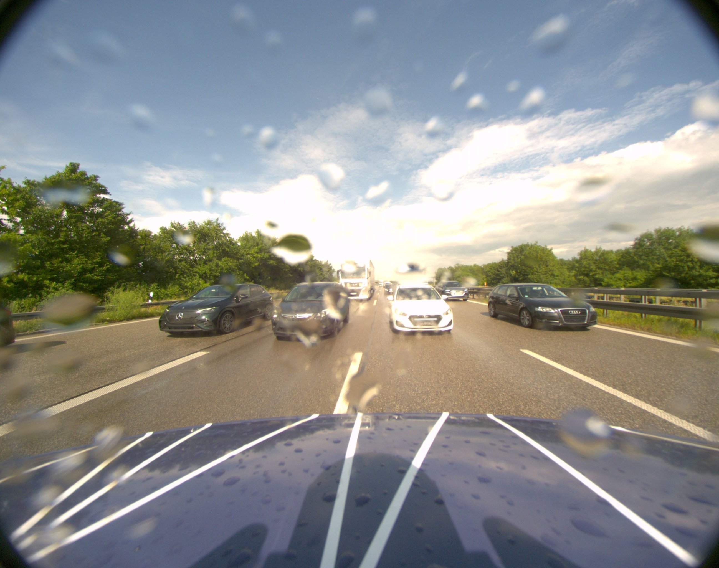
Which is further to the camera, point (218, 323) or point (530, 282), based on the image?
point (530, 282)

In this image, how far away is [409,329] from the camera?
727cm

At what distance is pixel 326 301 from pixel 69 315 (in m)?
11.7

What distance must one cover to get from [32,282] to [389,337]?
19.2m

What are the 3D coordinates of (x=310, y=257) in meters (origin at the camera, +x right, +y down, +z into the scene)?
(-11.30, -6.58, 56.46)

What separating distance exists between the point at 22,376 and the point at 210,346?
10.7 feet

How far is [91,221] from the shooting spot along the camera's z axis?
1546cm

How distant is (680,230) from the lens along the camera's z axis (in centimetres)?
3413

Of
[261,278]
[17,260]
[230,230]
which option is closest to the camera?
[17,260]

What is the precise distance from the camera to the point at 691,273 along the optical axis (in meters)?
25.4

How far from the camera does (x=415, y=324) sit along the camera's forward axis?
271 inches

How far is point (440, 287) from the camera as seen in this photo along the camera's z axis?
68.4 ft

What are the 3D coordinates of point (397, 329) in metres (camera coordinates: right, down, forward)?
(1.11, 1.29, 7.61)

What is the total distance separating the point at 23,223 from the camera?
13943 mm

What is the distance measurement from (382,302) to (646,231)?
42.5m

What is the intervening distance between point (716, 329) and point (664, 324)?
946 mm

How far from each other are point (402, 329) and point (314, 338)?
256 centimetres

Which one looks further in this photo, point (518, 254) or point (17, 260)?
point (518, 254)

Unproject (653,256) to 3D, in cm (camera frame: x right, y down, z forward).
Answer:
(3906, -406, 3369)

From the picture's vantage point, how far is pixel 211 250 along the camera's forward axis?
32332 mm

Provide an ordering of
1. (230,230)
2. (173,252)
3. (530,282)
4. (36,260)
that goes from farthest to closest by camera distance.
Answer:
(530,282)
(230,230)
(173,252)
(36,260)

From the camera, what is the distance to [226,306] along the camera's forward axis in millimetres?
8325
